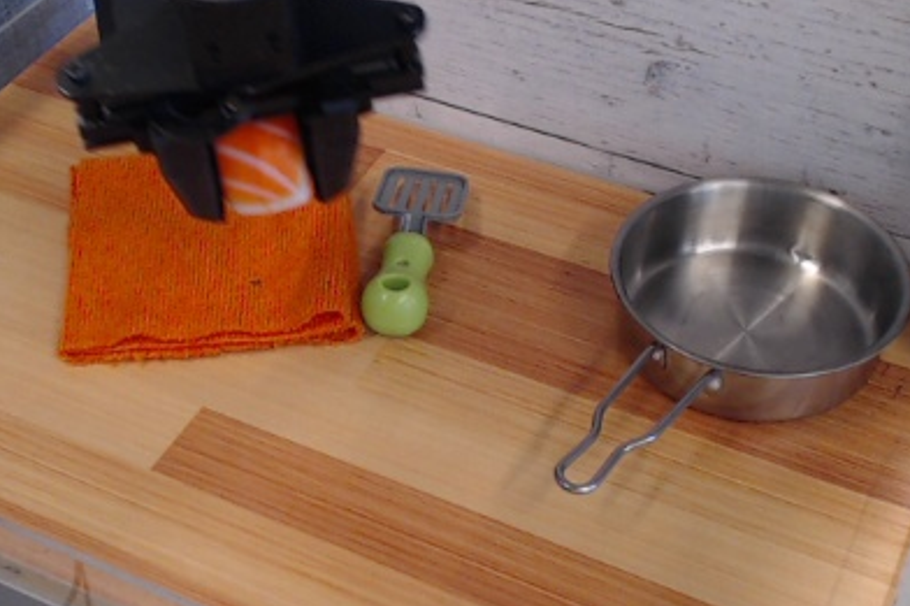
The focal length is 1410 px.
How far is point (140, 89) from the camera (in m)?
0.384
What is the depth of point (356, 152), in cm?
42.1
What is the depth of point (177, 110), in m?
0.396
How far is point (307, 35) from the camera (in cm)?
39.0
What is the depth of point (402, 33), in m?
0.391
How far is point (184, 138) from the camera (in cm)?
39.7
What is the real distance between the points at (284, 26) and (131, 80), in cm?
4.7
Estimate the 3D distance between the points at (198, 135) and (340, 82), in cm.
4.3
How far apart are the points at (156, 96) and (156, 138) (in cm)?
1.2
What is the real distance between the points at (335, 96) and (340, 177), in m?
0.038
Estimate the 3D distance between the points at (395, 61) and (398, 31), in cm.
1.8
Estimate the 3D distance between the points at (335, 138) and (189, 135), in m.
0.043
